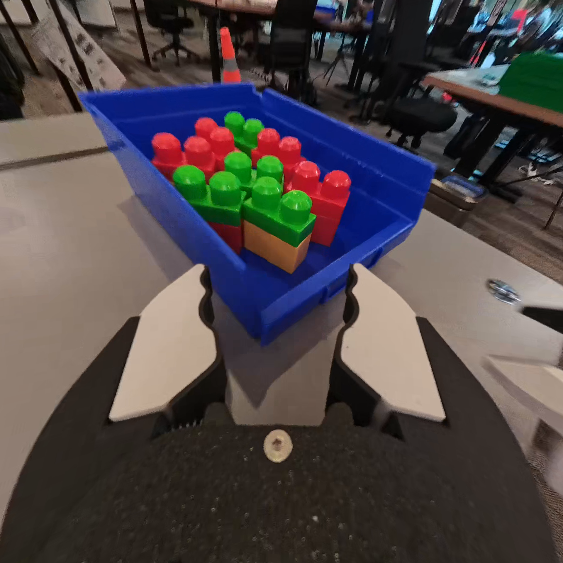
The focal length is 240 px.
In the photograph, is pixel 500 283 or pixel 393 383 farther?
pixel 500 283

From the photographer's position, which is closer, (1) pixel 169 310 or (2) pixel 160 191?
(1) pixel 169 310

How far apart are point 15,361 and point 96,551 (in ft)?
0.690

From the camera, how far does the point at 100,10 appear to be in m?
4.107

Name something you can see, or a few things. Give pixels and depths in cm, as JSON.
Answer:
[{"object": "blue bin", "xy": [393, 171], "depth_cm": 24.0}]

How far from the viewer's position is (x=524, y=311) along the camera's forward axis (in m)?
0.149

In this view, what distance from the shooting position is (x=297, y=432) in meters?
0.051

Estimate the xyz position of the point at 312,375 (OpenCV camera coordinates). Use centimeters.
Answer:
(2.5, 7.4, 18.6)

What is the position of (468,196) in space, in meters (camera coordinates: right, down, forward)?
(0.891, -0.408, 1.126)

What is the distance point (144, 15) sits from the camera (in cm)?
443.9

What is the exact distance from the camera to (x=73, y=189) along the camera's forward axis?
0.301 metres

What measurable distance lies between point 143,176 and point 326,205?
166mm

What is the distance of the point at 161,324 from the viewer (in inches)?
3.32

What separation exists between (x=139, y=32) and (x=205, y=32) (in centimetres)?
135.2

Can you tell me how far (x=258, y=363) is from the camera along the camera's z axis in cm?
18.8

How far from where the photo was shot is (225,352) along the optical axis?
0.190m

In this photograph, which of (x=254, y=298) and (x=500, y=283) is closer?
(x=254, y=298)

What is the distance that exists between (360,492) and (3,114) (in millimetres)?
2148
